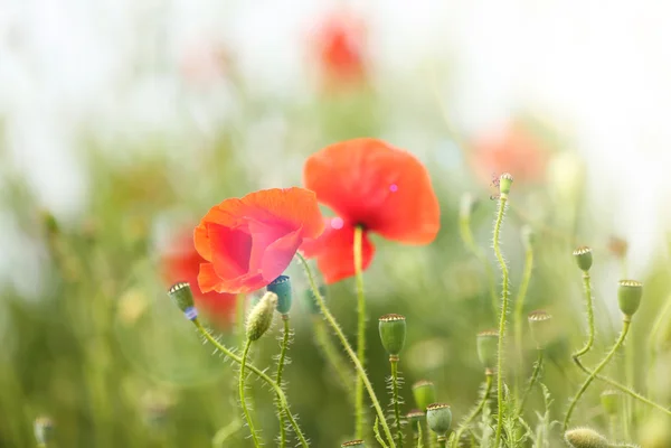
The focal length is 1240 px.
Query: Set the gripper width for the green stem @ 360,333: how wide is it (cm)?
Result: 0.3 cm.
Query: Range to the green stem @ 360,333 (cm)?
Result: 53.6 cm.
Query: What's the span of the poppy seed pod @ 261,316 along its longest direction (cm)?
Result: 2.1 cm.
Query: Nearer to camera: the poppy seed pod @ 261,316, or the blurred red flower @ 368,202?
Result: The poppy seed pod.
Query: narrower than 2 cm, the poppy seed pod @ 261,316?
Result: Yep.
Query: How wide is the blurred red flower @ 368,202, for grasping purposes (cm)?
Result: 6.1 cm.
